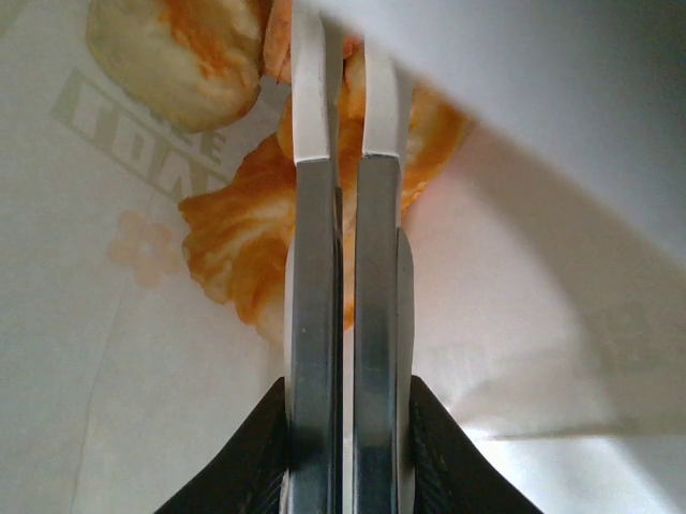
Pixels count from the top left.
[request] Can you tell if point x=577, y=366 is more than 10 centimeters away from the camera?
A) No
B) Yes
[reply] B) Yes
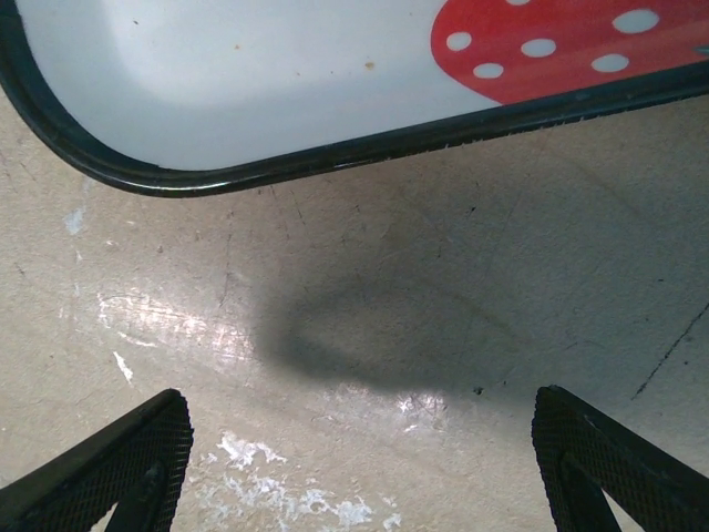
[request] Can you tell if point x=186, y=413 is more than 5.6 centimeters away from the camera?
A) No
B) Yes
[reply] B) Yes
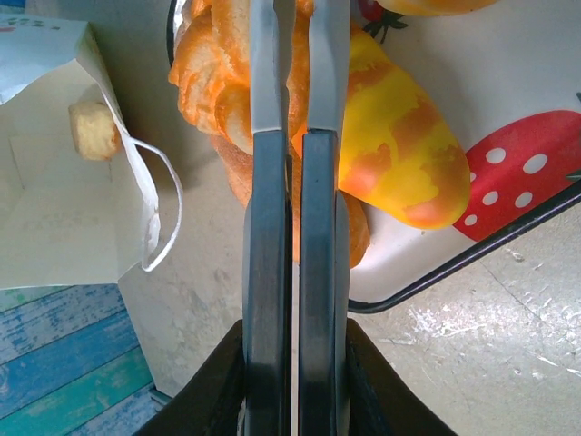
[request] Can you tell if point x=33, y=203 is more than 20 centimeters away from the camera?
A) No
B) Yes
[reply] B) Yes
